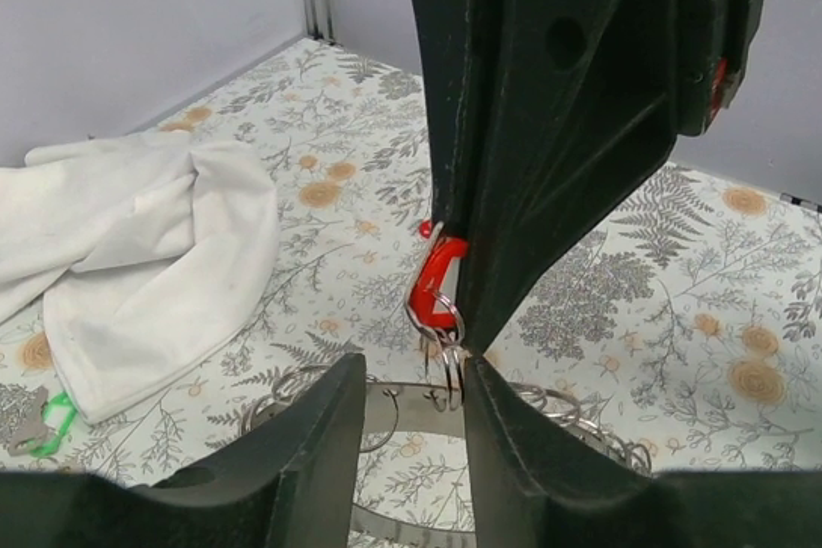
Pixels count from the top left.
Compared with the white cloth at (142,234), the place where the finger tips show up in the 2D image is lower.
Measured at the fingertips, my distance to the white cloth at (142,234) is 15.5 inches.
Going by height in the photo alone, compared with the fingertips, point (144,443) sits lower.
